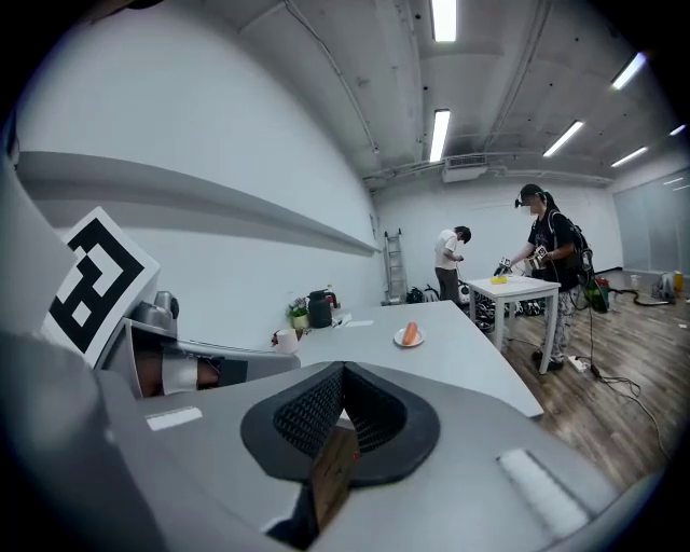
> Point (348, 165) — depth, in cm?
It's roughly 230.3 cm from the lens.
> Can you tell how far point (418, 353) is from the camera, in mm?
I'd estimate 499 mm.
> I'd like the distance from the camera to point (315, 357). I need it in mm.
Roughly 581 mm from the viewpoint.
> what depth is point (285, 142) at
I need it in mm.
Roughly 915 mm.
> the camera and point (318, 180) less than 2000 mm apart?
Yes
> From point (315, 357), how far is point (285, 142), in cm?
That's roughly 133.3 cm.
